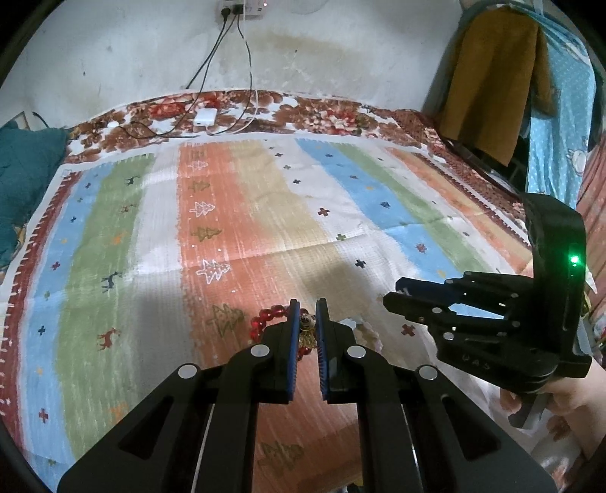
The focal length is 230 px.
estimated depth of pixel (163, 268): 24.9 cm
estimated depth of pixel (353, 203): 42.9 cm
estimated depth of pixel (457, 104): 83.7 cm
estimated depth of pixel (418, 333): 25.2 cm
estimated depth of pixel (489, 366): 8.6 cm
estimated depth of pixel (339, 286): 28.8 cm
